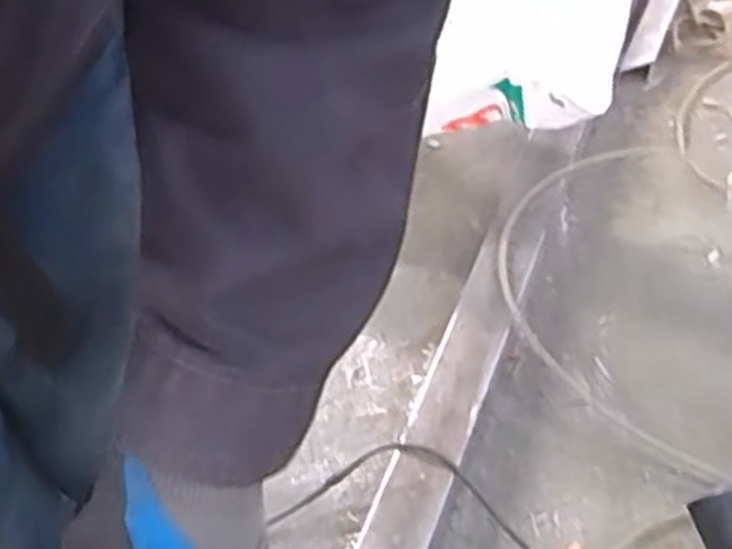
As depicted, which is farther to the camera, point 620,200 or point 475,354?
point 620,200

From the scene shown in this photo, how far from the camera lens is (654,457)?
1173mm

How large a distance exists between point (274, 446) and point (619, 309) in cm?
106.1

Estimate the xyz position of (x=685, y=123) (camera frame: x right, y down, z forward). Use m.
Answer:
(0.506, -0.244, 1.552)

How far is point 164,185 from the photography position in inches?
12.93

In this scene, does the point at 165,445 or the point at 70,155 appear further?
the point at 70,155

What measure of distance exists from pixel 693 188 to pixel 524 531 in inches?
25.55

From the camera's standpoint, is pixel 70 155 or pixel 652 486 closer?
pixel 70 155

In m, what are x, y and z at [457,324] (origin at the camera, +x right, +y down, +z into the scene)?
(0.119, 0.069, 1.262)

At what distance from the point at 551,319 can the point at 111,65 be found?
3.242ft

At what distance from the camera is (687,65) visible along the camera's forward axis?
164.7 cm

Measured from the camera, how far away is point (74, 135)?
0.451m

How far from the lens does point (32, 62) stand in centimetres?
40.7

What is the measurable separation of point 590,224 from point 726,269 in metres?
0.196

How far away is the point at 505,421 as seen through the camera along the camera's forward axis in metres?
1.235

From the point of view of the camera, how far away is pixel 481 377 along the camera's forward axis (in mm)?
1168

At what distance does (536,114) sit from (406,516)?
1.798 feet

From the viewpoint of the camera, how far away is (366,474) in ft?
3.847

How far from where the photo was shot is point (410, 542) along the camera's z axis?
1039 millimetres

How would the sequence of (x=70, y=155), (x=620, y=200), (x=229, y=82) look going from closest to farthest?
1. (x=229, y=82)
2. (x=70, y=155)
3. (x=620, y=200)

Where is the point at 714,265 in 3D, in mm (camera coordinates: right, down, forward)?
(493, -12, 1389)

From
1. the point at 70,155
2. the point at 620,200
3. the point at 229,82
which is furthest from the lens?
the point at 620,200

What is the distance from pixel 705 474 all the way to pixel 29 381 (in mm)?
861
